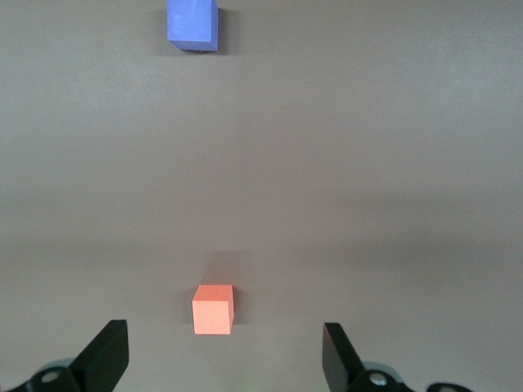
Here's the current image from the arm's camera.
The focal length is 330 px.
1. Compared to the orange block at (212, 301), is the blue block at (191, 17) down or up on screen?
up
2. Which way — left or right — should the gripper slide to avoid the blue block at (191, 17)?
right
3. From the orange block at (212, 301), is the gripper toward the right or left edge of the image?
right
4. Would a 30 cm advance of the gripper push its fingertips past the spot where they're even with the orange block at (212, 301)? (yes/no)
no
